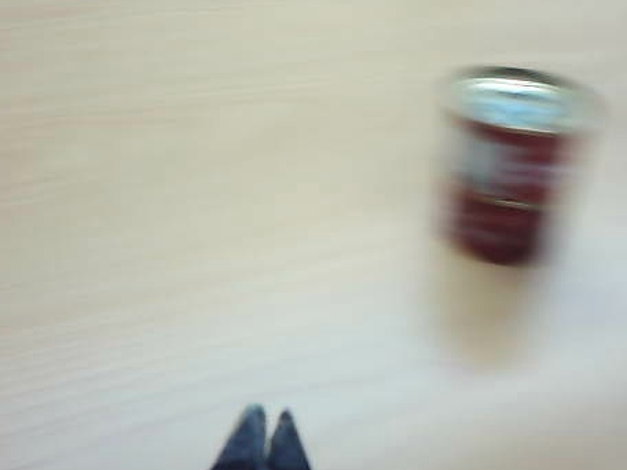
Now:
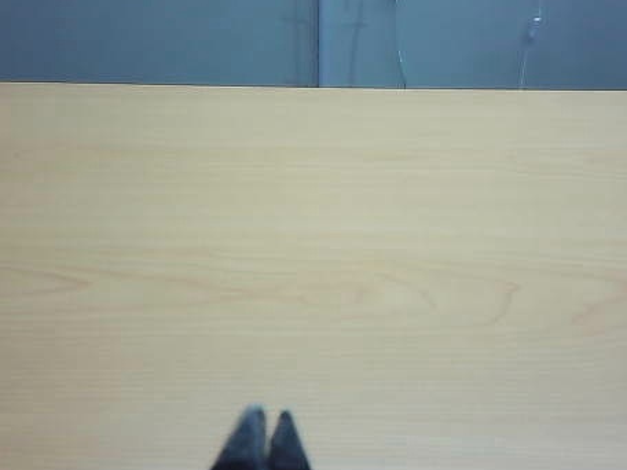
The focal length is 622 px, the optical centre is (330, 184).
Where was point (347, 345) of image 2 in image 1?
[13, 216]
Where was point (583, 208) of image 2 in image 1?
[282, 36]
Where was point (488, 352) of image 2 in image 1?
[175, 189]
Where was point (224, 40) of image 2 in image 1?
out of view
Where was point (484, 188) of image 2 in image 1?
[183, 30]
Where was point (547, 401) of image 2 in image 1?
[232, 222]
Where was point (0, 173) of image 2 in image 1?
out of view
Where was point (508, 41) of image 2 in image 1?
out of view
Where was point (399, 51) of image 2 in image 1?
out of view
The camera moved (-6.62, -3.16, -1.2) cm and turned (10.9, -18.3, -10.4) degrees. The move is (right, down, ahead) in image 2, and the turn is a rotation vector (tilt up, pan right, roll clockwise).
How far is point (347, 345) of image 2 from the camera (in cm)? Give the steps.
In image 1: (13, 216)
Lens distortion: small
With the camera's turn undone = (13, 216) rotated by (-10.9, 18.3, 10.4) degrees = (220, 291)
Disparity in x = 220 − 347 = -127 px
Pixels from centre = 220 − 330 = -110 px
Depth = (focal length × move right − pixels from centre × move ahead) ÷ disparity = (622 × (-6.62) − (-110) × (-1.2)) ÷ (-127) = (-4117.64 − 132) ÷ (-127) = -4249.64 ÷ (-127) = 33.5 cm
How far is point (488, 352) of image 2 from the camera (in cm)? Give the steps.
In image 1: (175, 189)
Lens distortion: small
With the camera's turn undone = (175, 189) rotated by (-10.9, 18.3, 10.4) degrees = (366, 298)
Disparity in x = 366 − 488 = -122 px
Pixels from centre = 366 − 330 = 36 px
Depth = (focal length × move right − pixels from centre × move ahead) ÷ disparity = (622 × (-6.62) − 36 × (-1.2)) ÷ (-122) = (-4117.64 − (-43.2)) ÷ (-122) = -4074.44 ÷ (-122) = 33.4 cm
